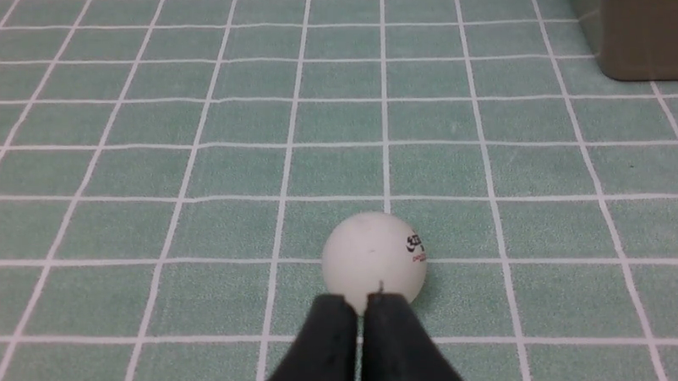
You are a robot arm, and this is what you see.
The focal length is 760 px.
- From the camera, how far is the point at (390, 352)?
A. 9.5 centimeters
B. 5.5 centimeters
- A
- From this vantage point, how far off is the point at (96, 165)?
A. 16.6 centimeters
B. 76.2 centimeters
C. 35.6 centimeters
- C
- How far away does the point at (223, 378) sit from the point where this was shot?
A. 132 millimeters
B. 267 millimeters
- B
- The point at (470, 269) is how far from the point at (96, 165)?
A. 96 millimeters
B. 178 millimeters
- B
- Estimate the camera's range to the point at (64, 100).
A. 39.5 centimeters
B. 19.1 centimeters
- A
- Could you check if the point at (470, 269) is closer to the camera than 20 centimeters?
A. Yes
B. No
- B
